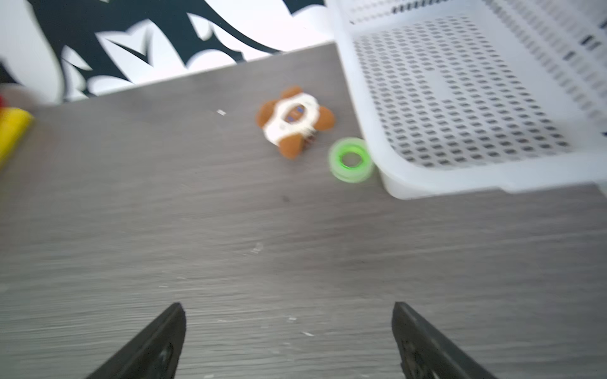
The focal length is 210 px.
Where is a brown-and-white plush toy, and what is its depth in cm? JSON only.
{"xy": [296, 117], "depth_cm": 25.3}
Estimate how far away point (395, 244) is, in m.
0.207
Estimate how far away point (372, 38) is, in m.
0.335
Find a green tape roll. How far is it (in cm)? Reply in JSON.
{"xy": [351, 159], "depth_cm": 24.9}
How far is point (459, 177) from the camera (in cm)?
11.9
